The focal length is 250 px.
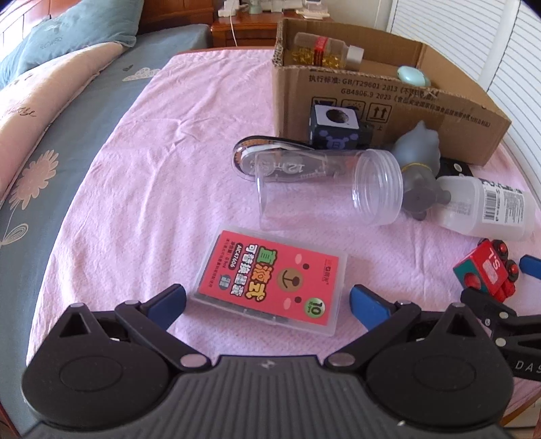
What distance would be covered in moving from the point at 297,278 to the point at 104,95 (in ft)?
2.037

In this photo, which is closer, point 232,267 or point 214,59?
point 232,267

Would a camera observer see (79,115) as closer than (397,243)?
No

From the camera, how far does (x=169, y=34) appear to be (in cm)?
67.7

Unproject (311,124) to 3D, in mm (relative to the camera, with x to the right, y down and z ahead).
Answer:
(34, -78, 178)

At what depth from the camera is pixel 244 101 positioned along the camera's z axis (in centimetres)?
25.8

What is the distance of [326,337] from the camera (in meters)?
0.135

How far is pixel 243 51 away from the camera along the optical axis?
1.132 feet

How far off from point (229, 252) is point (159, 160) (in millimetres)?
121

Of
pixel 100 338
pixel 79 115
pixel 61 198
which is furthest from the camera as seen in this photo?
pixel 79 115

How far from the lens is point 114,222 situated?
0.579ft

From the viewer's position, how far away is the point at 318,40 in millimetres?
249

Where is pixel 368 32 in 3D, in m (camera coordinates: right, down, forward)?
(0.161, -0.308, 0.285)

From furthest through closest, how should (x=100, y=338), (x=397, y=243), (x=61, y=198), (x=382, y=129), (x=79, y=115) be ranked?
(x=79, y=115) > (x=61, y=198) > (x=382, y=129) > (x=397, y=243) > (x=100, y=338)

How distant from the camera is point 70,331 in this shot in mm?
64

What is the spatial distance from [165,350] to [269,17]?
1.068 meters

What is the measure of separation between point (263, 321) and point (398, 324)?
81 millimetres

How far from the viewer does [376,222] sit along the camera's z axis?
6.14 inches

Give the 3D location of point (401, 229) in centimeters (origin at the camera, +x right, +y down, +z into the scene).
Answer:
(10.2, 0.2, 17.3)

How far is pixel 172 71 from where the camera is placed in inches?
12.39

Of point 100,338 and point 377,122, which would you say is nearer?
point 100,338

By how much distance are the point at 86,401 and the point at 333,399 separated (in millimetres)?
57

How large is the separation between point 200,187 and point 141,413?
0.174 meters
